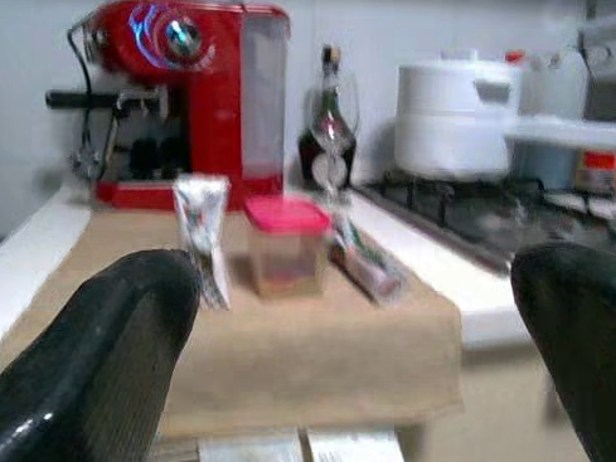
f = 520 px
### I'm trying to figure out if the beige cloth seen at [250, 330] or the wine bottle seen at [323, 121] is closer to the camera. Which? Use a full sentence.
Depth-wise, of the beige cloth seen at [250, 330] and the wine bottle seen at [323, 121], the nearer is the beige cloth.

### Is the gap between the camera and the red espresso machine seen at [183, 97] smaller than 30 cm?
No

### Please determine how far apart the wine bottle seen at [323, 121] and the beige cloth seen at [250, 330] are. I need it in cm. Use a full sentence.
The distance separating the wine bottle seen at [323, 121] and the beige cloth seen at [250, 330] is roughly 51.0 cm.

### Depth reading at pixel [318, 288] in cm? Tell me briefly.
The camera depth at pixel [318, 288] is 44.3 cm.

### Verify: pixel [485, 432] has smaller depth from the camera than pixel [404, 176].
Yes

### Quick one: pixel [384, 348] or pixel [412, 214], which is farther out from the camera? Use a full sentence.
In this photo, of pixel [412, 214] and pixel [384, 348], the more distant one is pixel [412, 214].

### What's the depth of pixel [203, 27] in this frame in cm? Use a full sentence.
The distance from the camera to pixel [203, 27] comes out to 64.0 cm.

